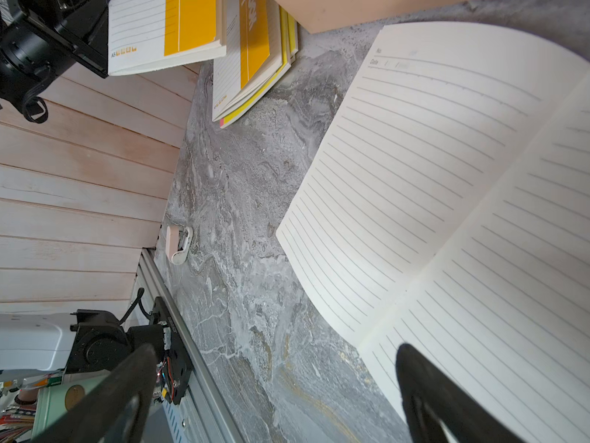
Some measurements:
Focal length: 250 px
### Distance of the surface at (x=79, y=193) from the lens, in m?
0.526

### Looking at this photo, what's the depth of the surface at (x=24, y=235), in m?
0.488

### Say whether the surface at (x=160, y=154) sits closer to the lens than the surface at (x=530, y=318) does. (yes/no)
no

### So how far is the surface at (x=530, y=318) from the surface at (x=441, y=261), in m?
0.046

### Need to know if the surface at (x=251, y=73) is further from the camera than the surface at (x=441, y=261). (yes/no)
yes

